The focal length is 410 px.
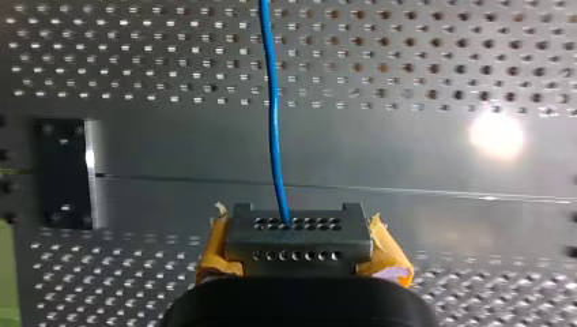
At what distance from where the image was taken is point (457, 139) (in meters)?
0.333

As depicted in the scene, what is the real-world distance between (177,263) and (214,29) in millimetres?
207

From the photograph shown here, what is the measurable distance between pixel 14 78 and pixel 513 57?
1.360 feet

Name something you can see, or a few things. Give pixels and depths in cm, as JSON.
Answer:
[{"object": "bright glare", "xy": [497, 135], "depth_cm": 32.9}]

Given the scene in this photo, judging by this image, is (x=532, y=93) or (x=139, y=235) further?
(x=139, y=235)

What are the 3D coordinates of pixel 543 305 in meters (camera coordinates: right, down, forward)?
(0.215, 0.111, 0.349)

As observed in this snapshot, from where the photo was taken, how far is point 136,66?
34.5 centimetres

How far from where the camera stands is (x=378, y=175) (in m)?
0.343

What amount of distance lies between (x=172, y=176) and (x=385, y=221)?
18.9 cm

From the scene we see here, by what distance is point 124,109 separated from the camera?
1.159 ft

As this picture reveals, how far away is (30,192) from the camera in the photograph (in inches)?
14.75

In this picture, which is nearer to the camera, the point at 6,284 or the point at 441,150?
the point at 441,150

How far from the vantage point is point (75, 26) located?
13.54 inches

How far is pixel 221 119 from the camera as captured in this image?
347 millimetres

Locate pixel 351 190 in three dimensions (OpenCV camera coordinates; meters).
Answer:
(0.052, 0.013, 0.347)

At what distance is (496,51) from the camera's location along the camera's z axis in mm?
319

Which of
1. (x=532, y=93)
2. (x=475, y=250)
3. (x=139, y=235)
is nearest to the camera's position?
(x=532, y=93)
